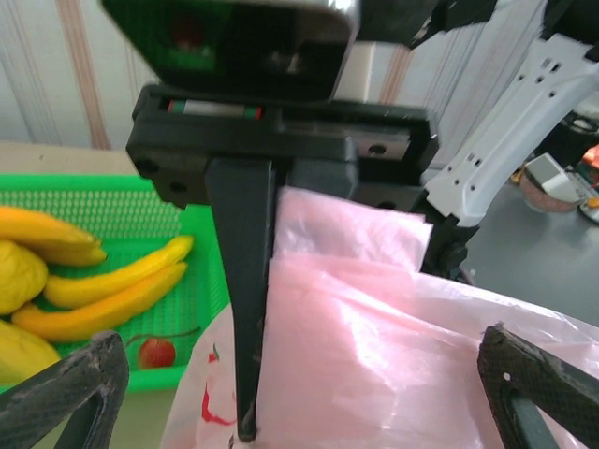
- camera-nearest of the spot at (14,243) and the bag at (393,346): the bag at (393,346)
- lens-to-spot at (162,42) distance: 7.2 cm
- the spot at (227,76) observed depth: 8.7 cm
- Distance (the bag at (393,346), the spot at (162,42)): 8.8 cm
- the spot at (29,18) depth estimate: 53.9 cm
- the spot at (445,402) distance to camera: 8.9 cm
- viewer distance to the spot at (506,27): 60.4 cm
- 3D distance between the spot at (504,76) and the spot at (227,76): 73.9 cm
